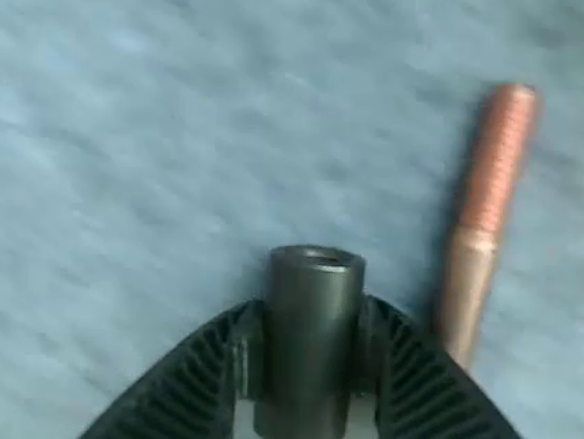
Query: what depth is the smooth black cylindrical sleeve near 310,356 at
No need to be exact.
Result: 11 centimeters
Query: For this image, determine the depth of the threaded copper bolt near 486,211. No need to be exact.
Result: 11 centimeters
Query: Can you estimate how far the threaded copper bolt near 486,211 is from the smooth black cylindrical sleeve near 310,356? No need to be exact.
Result: 4 centimeters
Query: does the grey felt mat near 98,80 sit further than 25 centimeters away from the lens
Result: no
Query: Determine whether point 16,404 or point 461,267 is closer to the camera.
Result: point 461,267
